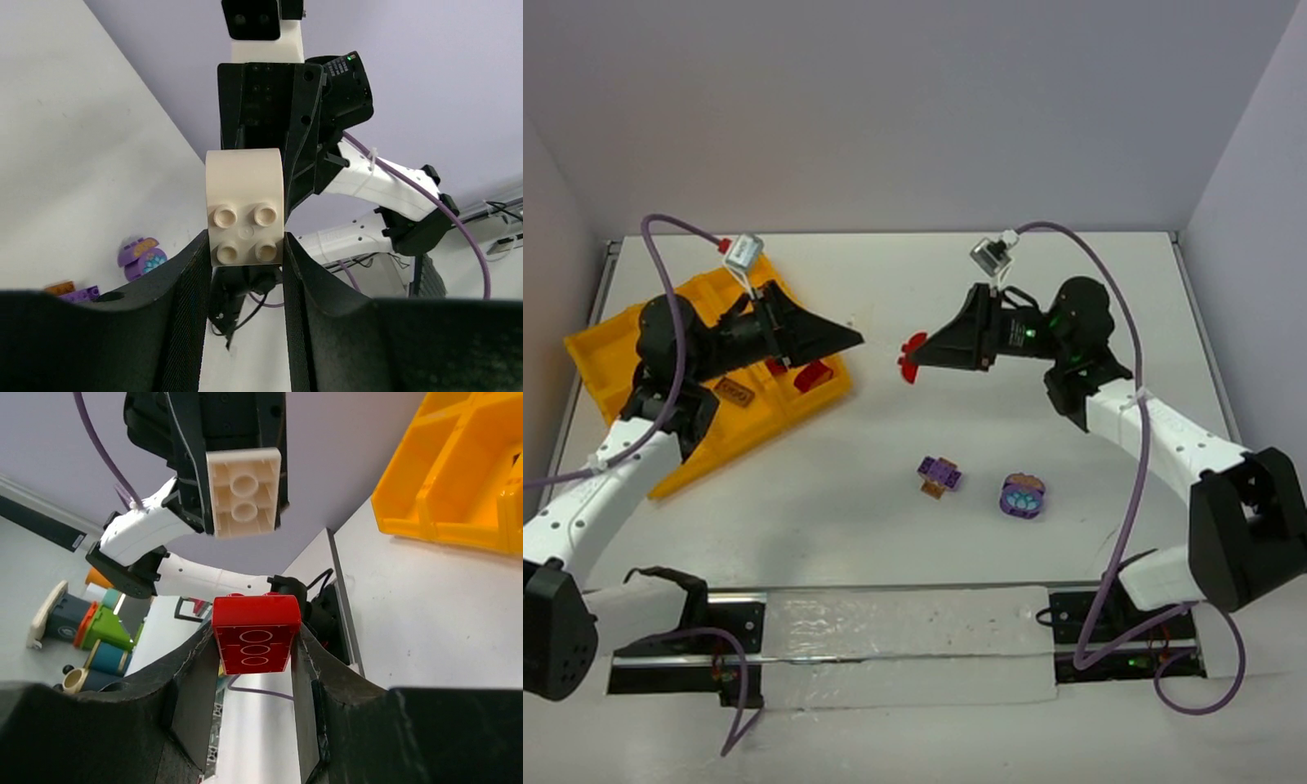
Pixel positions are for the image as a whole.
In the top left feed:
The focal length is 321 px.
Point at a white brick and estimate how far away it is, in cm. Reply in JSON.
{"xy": [245, 208], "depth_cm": 13.2}
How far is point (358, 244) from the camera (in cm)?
53.1
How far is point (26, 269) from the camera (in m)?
0.363
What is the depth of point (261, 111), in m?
0.254
